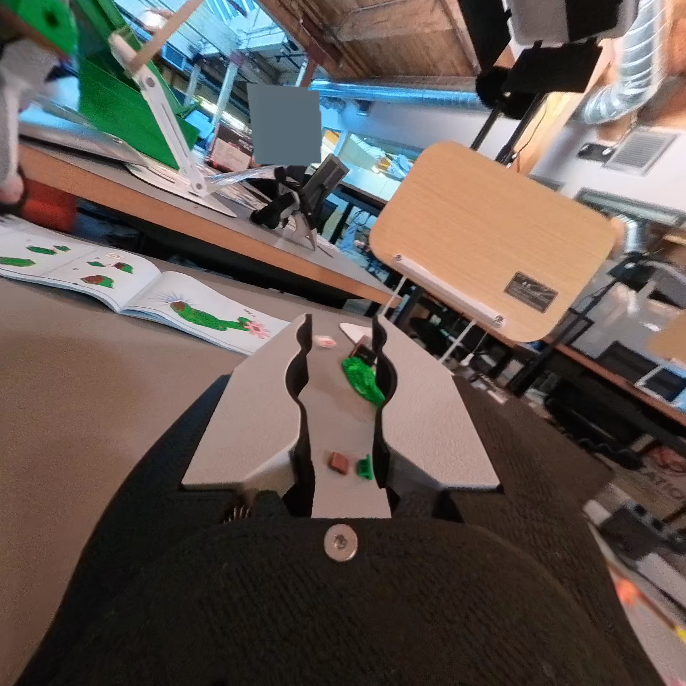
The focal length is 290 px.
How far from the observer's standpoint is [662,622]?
296 mm

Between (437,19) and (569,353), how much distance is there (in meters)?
4.18

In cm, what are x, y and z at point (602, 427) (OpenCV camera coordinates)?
(171.5, 55.9, 190.4)

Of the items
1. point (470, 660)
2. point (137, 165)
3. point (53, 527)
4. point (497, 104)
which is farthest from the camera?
point (497, 104)

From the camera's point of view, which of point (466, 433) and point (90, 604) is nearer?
point (90, 604)

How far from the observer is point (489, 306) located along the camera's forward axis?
47.4 cm

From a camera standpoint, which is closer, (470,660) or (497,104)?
(470,660)

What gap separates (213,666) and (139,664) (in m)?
0.01

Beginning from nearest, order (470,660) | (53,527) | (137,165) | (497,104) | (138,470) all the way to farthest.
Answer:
(470,660), (138,470), (53,527), (137,165), (497,104)

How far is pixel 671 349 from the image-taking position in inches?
44.18

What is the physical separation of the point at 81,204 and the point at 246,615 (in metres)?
0.55

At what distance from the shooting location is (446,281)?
48.9cm

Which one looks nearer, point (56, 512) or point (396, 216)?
point (56, 512)

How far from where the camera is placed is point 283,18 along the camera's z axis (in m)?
4.50

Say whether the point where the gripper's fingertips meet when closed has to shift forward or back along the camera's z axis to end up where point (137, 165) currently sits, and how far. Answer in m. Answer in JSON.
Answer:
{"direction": "forward", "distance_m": 0.271}

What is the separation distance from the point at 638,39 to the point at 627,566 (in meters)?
2.99

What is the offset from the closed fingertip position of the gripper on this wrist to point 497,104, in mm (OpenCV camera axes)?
(908, -1388, 1538)

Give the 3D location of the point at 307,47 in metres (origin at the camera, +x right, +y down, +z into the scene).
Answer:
(-0.594, -4.991, 4.858)

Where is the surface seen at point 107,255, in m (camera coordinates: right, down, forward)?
(-0.271, -0.101, 0.331)

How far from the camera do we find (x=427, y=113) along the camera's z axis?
4.40 m

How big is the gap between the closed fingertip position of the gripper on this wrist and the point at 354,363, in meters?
0.28

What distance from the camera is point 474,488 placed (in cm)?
6.2

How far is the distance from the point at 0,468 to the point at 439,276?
1.687 ft

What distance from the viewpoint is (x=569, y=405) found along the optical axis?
1965 millimetres

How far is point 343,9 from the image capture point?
4347 mm

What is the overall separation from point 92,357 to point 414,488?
10.19 inches

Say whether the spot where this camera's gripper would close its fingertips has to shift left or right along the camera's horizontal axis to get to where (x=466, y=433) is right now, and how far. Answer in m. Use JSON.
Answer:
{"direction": "right", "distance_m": 0.032}
